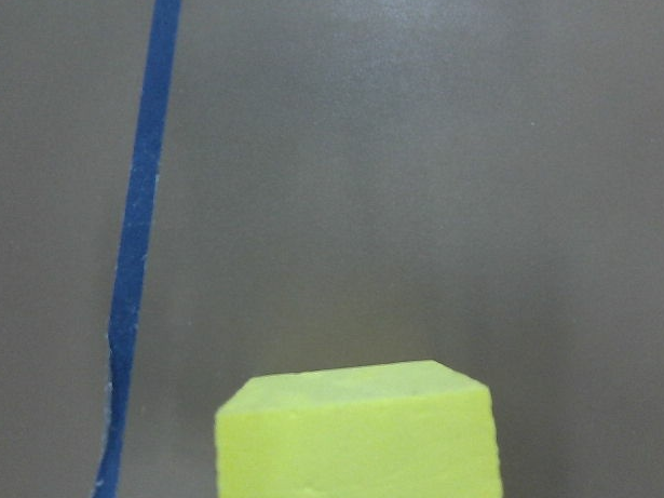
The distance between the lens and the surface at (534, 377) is 0.173 meters.
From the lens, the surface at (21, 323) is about 0.170 meters away.
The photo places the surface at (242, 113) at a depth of 0.182 meters.
